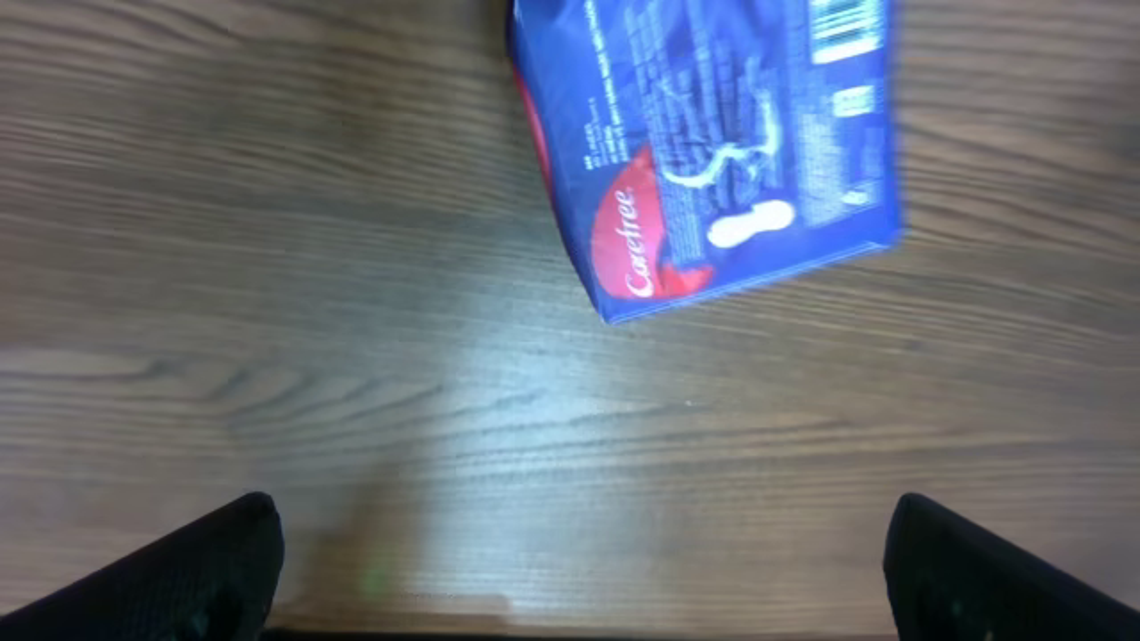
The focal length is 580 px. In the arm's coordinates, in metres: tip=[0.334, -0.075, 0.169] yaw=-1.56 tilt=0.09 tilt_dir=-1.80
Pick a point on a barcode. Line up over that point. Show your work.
Barcode: at (838, 29)
Where the gripper would land: (533, 210)
Offset right in the picture ≈ 0.092 m
Offset up in the picture ≈ 0.073 m
Picture right, in the arm's axes = (cos(yaw), sin(yaw)) = (cos(-1.56), sin(-1.56)) = (0.011, -1.000)
Picture up, in the arm's axes = (-sin(yaw), cos(yaw)) = (1.000, 0.011)
Move = offset right · picture right + offset up · picture up = 0.092 · (0.011, -1.000) + 0.073 · (1.000, 0.011) = (0.074, -0.091) m
Target = tip + move = (0.334, -0.075) + (0.074, -0.091) = (0.408, -0.166) m
Length of the move = √(0.074² + (-0.091)²) = 0.117 m
Lined up before moving (within 0.02 m)? 0.117 ≥ 0.02, so no
